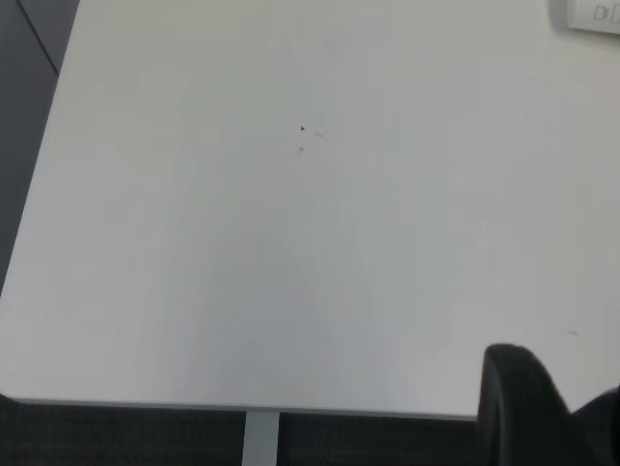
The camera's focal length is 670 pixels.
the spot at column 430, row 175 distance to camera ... 535 mm
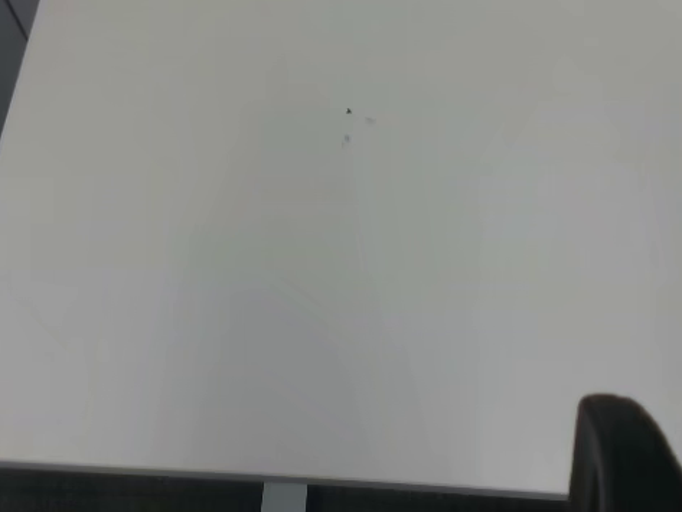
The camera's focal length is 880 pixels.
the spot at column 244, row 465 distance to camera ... 462 mm
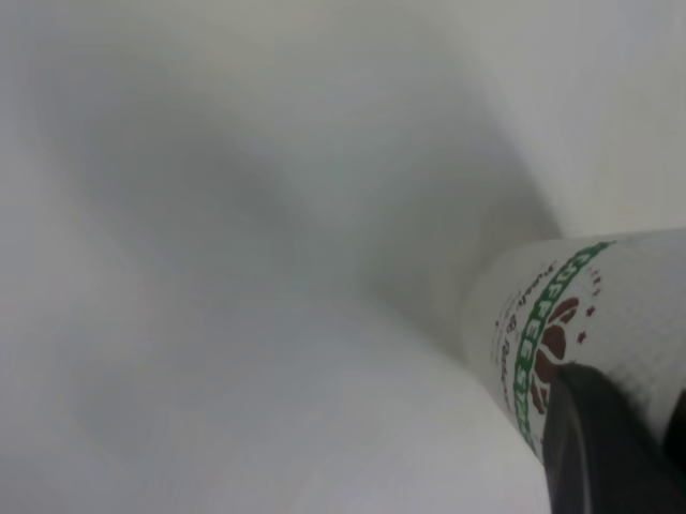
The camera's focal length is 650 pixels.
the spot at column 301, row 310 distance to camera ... 239 mm
